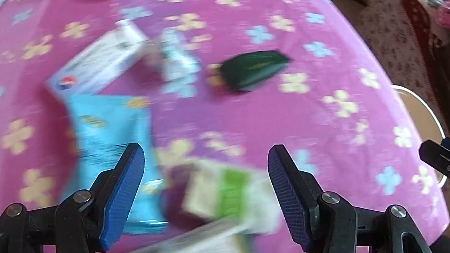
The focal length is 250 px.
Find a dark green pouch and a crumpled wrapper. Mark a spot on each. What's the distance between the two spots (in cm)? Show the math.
Dark green pouch: at (255, 69), depth ≈ 26.4 cm
Crumpled wrapper: at (175, 61), depth ≈ 25.0 cm
Difference across the image ≈ 8.5 cm
Depth difference = 26.4 - 25.0 = 1.4 cm
Straight-line distance = √(difference across the image² + depth difference²) = √(8.5² + 1.4²) = 8.6 cm
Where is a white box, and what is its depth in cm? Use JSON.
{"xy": [101, 65], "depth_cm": 25.0}
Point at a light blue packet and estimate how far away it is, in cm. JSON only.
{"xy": [111, 145], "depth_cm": 19.7}
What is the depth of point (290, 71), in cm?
30.7
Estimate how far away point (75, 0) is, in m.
0.353
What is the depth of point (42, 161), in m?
0.193
